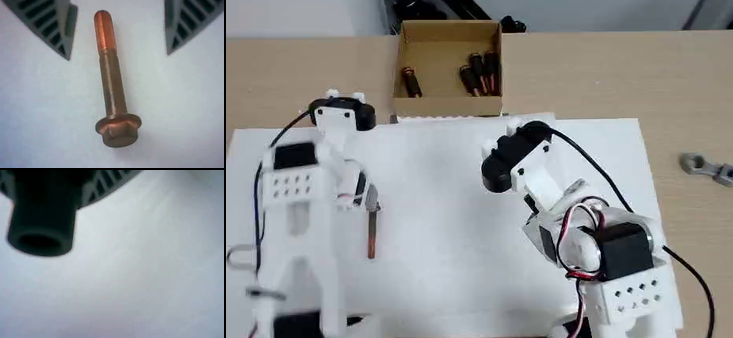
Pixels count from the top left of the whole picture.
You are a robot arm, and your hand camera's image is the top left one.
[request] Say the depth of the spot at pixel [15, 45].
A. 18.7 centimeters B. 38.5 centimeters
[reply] A
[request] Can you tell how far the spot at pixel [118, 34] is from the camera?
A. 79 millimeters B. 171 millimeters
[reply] B
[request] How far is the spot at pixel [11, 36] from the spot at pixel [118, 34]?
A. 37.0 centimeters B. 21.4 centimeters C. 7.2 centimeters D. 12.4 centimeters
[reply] D
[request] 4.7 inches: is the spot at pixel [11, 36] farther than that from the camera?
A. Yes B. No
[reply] A
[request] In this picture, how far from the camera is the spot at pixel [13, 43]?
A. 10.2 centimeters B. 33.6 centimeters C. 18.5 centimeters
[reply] C
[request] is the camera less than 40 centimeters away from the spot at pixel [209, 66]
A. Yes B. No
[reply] A
